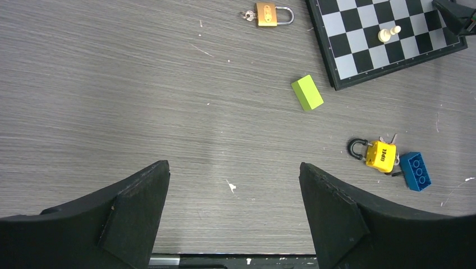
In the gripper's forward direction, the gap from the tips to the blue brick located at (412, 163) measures 15.1 centimetres.
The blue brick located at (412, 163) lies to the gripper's right.
